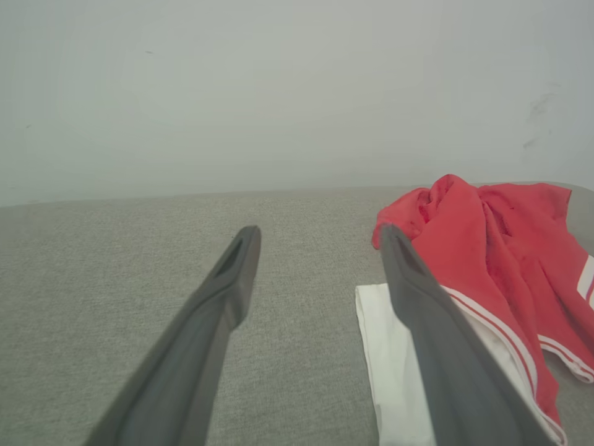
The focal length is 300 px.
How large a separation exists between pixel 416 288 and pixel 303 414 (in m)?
0.145

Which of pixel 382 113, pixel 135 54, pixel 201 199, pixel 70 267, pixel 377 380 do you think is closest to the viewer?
pixel 377 380

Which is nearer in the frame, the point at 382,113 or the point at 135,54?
the point at 135,54

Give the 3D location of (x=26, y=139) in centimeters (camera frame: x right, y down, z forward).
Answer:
(-44.5, -13.7, 52.0)

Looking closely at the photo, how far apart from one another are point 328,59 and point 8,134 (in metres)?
0.543

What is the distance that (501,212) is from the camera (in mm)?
330

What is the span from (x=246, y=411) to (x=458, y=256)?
194 mm

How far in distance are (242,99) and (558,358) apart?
0.548m

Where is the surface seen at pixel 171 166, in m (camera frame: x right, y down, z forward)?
(-0.232, -0.104, 0.581)

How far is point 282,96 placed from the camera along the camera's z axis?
545 mm

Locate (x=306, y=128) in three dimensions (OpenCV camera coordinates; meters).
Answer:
(0.018, -0.184, 0.583)

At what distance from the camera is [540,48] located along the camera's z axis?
22.39 inches

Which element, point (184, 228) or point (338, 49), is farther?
point (338, 49)

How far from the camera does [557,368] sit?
0.651 feet

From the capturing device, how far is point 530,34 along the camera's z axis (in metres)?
0.551

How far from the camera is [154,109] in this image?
0.526 m

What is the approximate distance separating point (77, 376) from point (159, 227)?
6.71 inches

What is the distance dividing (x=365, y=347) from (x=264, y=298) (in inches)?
3.48

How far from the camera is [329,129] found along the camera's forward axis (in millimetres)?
592

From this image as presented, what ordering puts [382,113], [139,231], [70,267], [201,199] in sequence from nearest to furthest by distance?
[70,267], [139,231], [201,199], [382,113]

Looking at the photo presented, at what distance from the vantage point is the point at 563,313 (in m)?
0.219

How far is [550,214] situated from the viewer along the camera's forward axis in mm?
319
